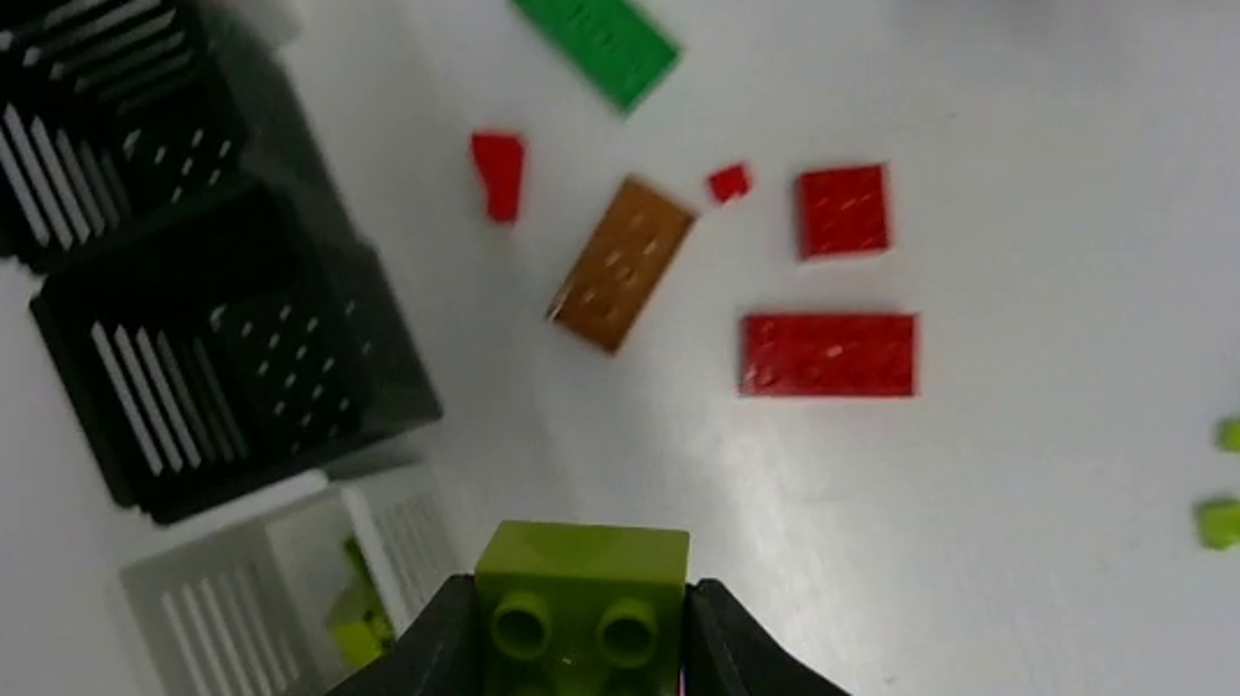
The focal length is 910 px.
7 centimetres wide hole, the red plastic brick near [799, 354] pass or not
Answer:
Yes
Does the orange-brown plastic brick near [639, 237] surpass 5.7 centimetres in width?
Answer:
No
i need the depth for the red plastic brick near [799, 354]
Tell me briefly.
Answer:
33.8 centimetres.
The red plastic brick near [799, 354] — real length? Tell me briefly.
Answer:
That's around 6.4 centimetres.
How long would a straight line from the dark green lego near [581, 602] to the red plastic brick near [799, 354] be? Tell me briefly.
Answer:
They're about 22.6 centimetres apart.
